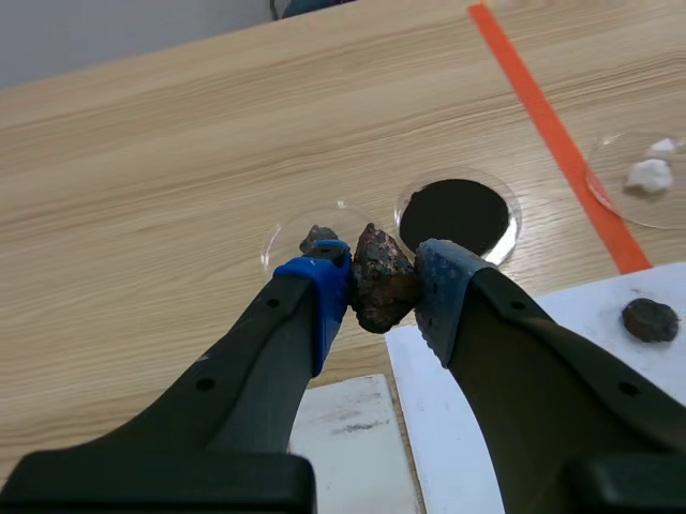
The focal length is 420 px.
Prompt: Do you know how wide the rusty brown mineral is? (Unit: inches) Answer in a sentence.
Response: A gripper closing on the rusty brown mineral needs an opening of about 0.9 in.

